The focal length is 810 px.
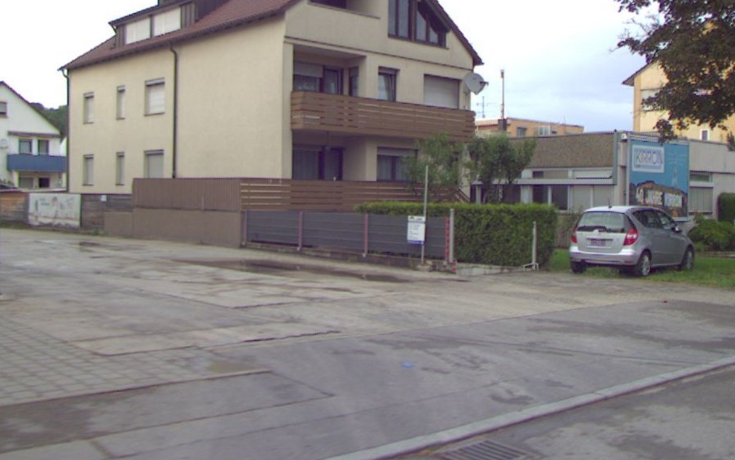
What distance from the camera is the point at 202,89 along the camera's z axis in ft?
91.7

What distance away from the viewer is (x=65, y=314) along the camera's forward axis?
32.1 feet

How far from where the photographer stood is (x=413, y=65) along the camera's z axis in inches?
1122

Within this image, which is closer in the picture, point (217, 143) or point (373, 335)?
point (373, 335)

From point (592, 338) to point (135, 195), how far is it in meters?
21.2

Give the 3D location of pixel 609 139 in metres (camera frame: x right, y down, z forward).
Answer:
(9.52, -3.47, 32.56)

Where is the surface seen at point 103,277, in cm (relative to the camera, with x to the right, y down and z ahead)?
(-501, 86, 1506)

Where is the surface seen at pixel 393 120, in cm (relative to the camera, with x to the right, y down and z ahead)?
(86, -354, 2721)

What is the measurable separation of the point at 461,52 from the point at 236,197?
37.5ft

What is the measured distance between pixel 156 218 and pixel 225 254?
6.61 metres

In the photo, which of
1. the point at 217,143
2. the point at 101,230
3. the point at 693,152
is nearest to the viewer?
the point at 217,143

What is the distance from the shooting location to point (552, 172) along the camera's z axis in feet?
134

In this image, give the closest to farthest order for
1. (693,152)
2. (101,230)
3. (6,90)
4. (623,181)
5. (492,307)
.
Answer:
1. (492,307)
2. (101,230)
3. (623,181)
4. (693,152)
5. (6,90)

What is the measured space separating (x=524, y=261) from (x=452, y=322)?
10.2 m

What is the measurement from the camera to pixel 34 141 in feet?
184

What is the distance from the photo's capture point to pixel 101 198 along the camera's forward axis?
3000 cm

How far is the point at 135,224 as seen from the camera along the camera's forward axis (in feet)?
91.4

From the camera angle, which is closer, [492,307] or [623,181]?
[492,307]

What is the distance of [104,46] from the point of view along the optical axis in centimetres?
3469

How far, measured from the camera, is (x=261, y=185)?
77.0ft

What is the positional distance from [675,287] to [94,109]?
86.4ft

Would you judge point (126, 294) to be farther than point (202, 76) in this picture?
No

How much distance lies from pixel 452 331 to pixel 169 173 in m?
22.0
